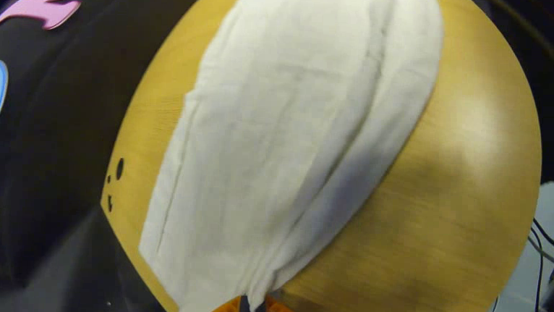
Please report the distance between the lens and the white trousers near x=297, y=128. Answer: 7.0in
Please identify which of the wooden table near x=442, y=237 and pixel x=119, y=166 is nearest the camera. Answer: the wooden table near x=442, y=237
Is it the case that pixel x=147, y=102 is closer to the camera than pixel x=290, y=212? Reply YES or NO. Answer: NO
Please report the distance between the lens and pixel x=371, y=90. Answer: 5.8in
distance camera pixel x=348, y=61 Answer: 6.7in
